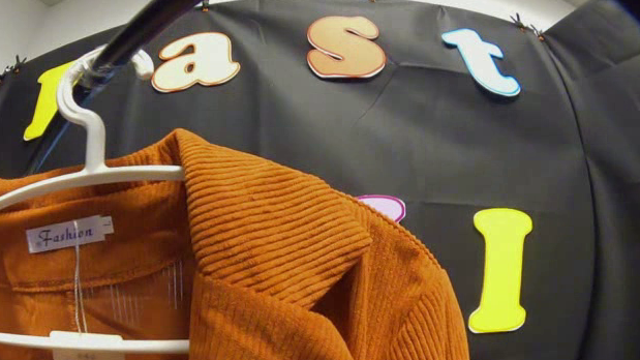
Query: Estimate the distance between the camera and pixel 140,143. Report lengths in metres. Reply in plain English.
Result: Maybe 0.679 metres.
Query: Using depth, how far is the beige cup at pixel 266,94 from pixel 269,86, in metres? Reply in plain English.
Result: I can't tell, because I don't see any beige cup.
Query: Looking at this photo, what's the depth of the rust-orange corduroy jacket at pixel 294,313, in metres? Reply in plain English.
Result: Roughly 0.111 metres.
